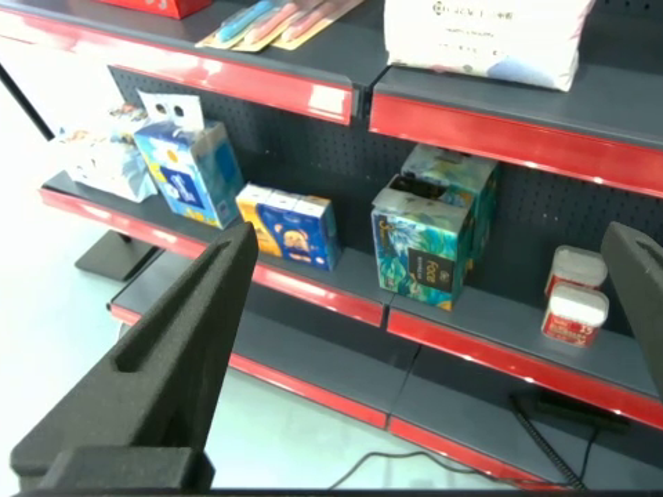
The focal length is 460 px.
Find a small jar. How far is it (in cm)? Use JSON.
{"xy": [575, 316], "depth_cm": 65.9}
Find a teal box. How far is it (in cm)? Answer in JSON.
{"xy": [421, 227], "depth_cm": 61.9}
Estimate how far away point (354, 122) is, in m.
0.480
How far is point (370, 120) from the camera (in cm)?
47.1
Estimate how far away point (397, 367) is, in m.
1.031
